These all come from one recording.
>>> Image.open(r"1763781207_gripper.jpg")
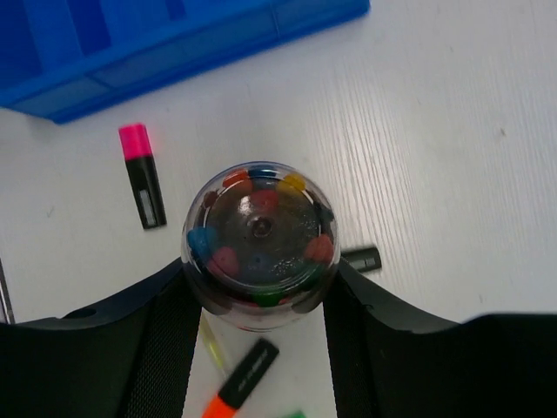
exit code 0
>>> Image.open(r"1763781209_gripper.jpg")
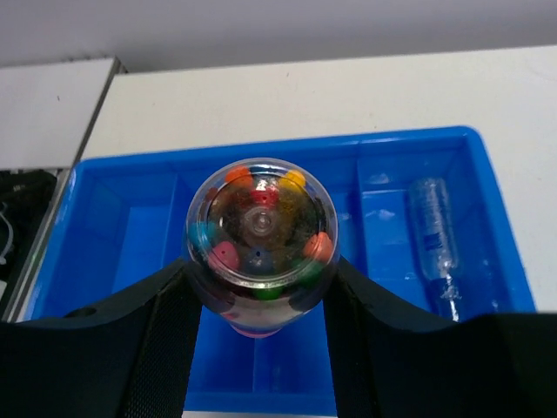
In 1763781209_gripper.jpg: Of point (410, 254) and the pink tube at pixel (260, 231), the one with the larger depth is point (410, 254).
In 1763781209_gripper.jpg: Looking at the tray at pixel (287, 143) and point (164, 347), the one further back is the tray at pixel (287, 143).
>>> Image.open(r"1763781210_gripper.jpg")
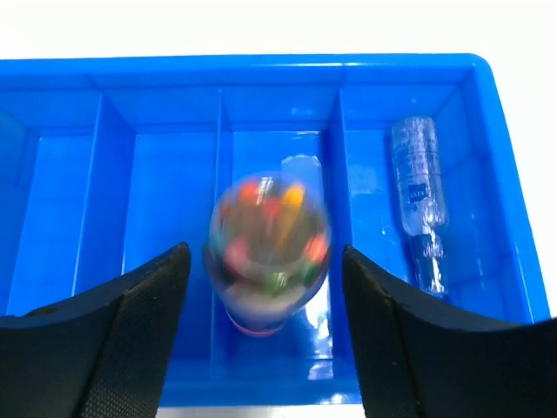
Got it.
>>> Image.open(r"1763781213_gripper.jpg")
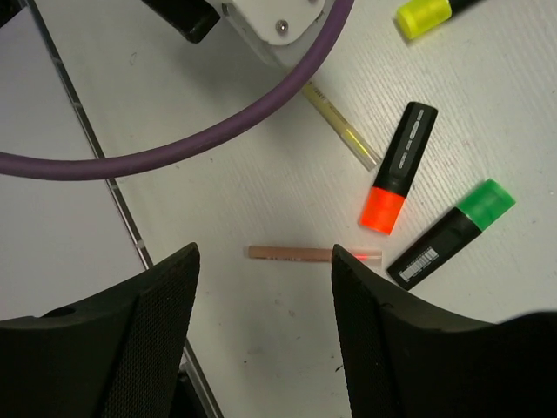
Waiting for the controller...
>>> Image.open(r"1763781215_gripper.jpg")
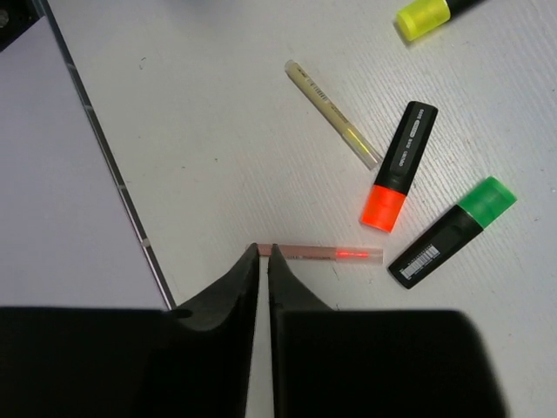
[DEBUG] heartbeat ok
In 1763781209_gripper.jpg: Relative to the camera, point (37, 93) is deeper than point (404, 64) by 3.4 inches.
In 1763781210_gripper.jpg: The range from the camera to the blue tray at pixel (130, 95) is 9.2 inches.
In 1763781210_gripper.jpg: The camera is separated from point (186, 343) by 9.5 inches.
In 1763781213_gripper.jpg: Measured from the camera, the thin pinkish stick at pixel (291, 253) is 11.6 inches away.
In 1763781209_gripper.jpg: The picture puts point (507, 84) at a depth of 14.7 inches.
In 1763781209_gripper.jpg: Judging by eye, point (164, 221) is 14.3 inches from the camera.
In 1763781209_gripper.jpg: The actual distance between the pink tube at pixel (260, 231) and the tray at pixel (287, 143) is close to 7.9 inches.
